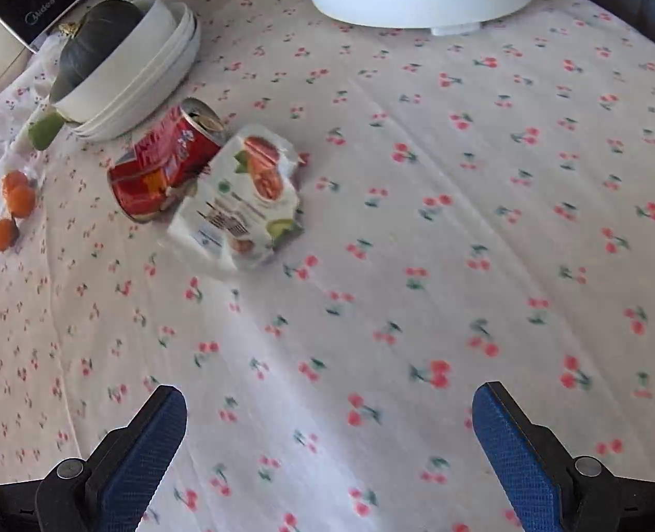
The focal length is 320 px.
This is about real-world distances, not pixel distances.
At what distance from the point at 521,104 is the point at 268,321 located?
0.199 meters

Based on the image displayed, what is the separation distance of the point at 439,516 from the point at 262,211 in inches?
7.20

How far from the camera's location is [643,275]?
0.134m

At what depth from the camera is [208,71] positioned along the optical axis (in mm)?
304

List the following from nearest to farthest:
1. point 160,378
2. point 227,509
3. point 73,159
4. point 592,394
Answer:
point 592,394 < point 227,509 < point 160,378 < point 73,159

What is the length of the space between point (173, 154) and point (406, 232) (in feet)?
0.488

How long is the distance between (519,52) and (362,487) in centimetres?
29.0

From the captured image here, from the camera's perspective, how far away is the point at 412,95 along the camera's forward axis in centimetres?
21.9

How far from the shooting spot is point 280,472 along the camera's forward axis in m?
0.158

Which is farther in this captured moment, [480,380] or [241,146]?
[241,146]

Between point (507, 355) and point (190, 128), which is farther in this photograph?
point (190, 128)

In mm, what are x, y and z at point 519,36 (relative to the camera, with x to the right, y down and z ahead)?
(146, -178, 218)

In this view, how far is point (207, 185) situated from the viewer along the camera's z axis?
0.216 m

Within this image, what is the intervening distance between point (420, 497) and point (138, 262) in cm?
22.7

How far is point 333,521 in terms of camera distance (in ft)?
0.456

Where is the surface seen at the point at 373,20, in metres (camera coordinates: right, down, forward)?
(0.035, -0.190, 0.240)

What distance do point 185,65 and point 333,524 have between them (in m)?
0.362

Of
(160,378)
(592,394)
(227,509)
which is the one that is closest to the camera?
(592,394)

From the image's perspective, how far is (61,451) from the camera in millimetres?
205

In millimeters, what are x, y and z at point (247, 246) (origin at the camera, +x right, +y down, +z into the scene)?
(-44, -11, 200)

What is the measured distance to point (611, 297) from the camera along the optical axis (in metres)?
0.136

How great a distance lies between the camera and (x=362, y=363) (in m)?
0.163

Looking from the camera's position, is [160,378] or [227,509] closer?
[227,509]
